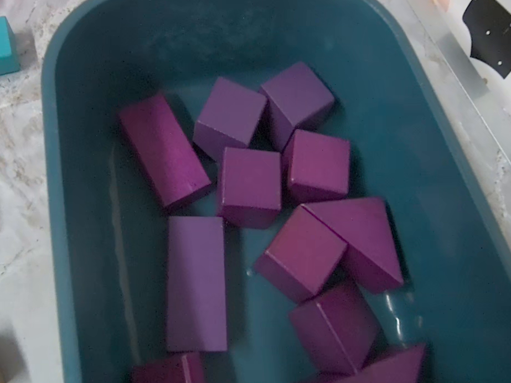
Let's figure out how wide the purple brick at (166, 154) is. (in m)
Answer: Something like 0.028 metres.
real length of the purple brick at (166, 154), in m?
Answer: Roughly 0.060 metres.
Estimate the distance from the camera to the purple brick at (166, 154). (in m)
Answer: Roughly 0.198 metres.
